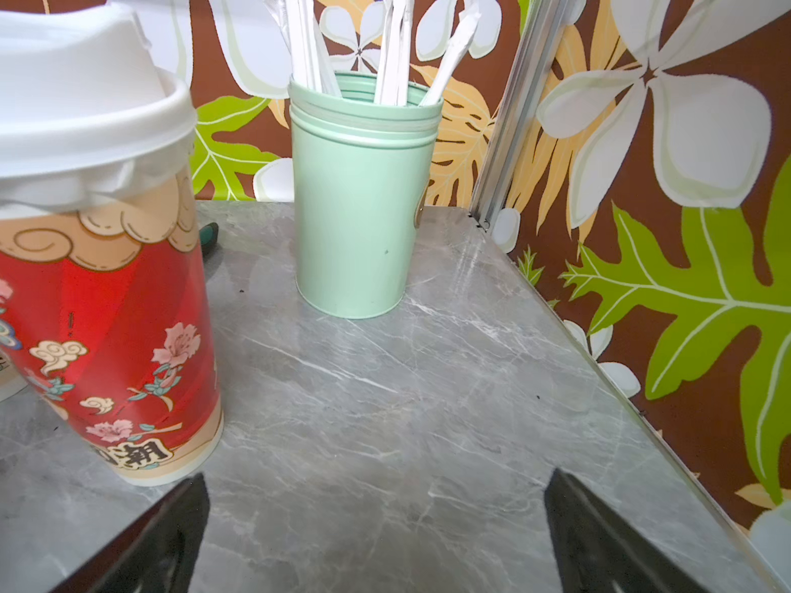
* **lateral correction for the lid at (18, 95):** Left.
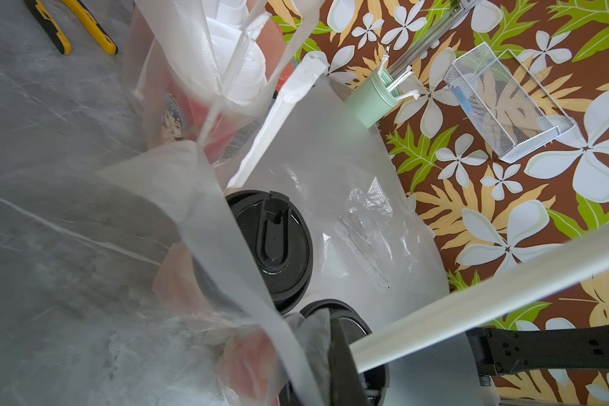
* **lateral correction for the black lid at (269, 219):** Left.
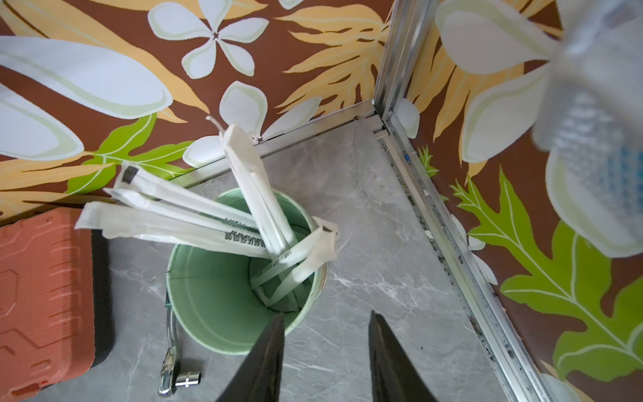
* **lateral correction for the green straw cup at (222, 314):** Left.
